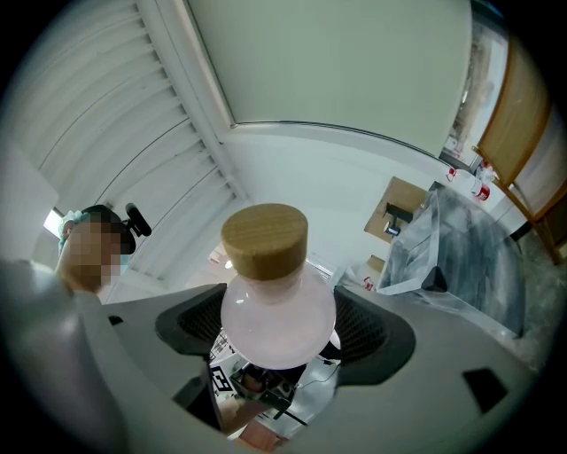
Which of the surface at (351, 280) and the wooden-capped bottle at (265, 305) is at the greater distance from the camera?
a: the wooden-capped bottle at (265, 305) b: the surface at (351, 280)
b
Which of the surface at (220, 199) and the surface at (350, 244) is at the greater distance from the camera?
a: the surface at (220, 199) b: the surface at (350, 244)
a
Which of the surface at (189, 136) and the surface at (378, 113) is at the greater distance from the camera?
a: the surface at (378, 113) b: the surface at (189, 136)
b
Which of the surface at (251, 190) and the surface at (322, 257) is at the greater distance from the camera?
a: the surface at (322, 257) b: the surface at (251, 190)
a
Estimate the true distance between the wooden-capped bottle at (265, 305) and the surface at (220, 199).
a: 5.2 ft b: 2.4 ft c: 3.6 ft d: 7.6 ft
d
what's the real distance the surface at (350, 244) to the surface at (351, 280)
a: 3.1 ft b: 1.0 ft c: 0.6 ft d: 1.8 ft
d
